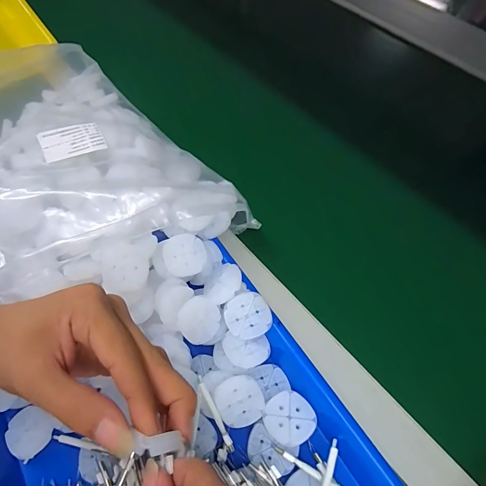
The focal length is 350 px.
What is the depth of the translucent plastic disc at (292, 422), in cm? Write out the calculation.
Edge pixels: (289, 390), (289, 448)
Real size ≈ 4.3 cm
Size in the image = 448 − 390 = 58 px
Depth = focal length × real size / size in the image = 350 × 4.3 / 58 = 25.9 cm
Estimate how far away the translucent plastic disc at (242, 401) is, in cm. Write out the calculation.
Edge pixels: (230, 377), (250, 425)
Real size ≈ 3.9 cm
Size in the image = √((250 − 230)² + (425 − 377)²) = 52 px
Depth = focal length × real size / size in the image = 350 × 3.9 / 52 = 26.2 cm
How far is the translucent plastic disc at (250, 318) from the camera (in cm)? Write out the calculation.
Edge pixels: (237, 294), (258, 336)
Real size ≈ 3.7 cm
Size in the image = √((258 − 237)² + (336 − 294)²) = 47 px
Depth = focal length × real size / size in the image = 350 × 3.7 / 47 = 27.6 cm
